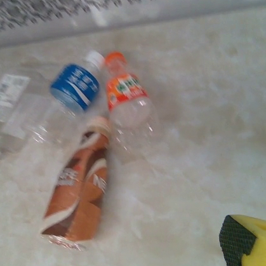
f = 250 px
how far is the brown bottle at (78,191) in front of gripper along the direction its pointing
The brown bottle at (78,191) is 0.145 metres ahead.
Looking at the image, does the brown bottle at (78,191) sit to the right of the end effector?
No.
